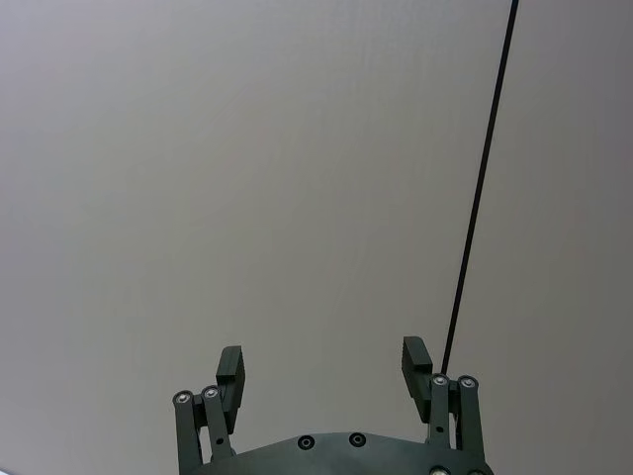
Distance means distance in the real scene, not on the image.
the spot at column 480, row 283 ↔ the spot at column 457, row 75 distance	0.15 m
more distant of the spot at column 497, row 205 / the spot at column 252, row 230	The spot at column 252, row 230
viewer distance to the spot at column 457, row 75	0.27 m
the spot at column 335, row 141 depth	0.31 m
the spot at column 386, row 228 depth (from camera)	0.30 m
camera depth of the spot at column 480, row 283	0.28 m
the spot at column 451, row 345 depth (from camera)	0.29 m
